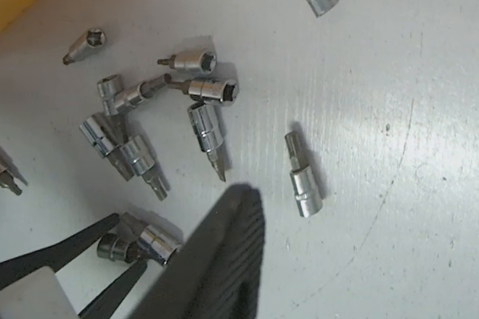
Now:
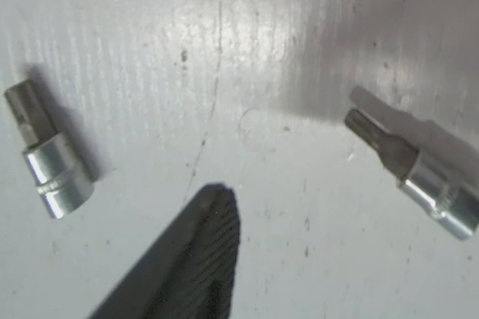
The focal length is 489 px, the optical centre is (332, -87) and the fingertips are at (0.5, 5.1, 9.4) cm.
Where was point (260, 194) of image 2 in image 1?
[424, 220]
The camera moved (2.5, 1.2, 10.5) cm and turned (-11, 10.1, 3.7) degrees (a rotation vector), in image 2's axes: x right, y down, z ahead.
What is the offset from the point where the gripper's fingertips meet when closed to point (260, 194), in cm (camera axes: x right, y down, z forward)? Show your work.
Same point in image 1: (424, 220)
Lens distortion: small, but non-square pixels can throw off triangulation
Depth ≈ 11.9 cm
Right of the camera ≈ -1.8 cm
Down from the camera ≈ 6.4 cm
From the fingertips = (right, down, depth) − fingertips = (-1.8, 6.4, 11.9) − (0.5, 5.1, 9.4) = (-2.3, 1.3, 2.5) cm
Would closing now pinch that exact spot? no
